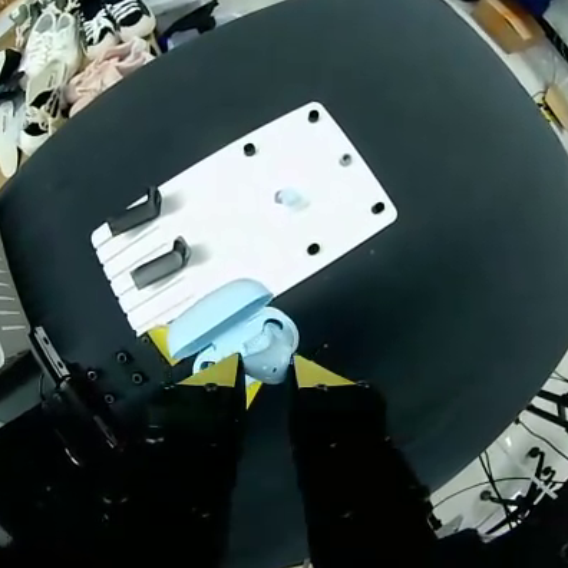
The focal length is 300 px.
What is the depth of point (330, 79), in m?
0.327
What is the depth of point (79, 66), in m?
0.602
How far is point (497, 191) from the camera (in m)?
0.307
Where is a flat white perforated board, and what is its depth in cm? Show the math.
Position in the image: (234, 220)
Edges: (200, 160), (279, 293)
Apparent span = sqrt((279 - 200)^2 + (293 - 160)^2) = 155 px
Real span: about 16.0 cm
Distance = focal length * real span / apparent span = 300 * 16.0 / 155 = 31.0 cm
